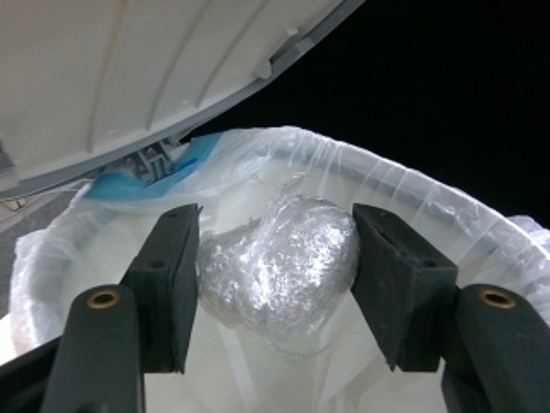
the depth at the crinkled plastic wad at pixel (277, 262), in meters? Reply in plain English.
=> Relative to the camera, the crinkled plastic wad at pixel (277, 262) sits at a depth of 0.090 m.
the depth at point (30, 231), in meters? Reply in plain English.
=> Relative to the camera, point (30, 231) sits at a depth of 1.424 m.
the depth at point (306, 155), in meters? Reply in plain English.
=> Relative to the camera, point (306, 155) sits at a depth of 0.244 m.
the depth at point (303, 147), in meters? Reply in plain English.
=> Relative to the camera, point (303, 147) sits at a depth of 0.244 m.
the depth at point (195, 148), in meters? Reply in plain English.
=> Relative to the camera, point (195, 148) sits at a depth of 0.224 m.
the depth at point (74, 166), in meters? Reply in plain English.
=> Relative to the camera, point (74, 166) sits at a depth of 0.171 m.
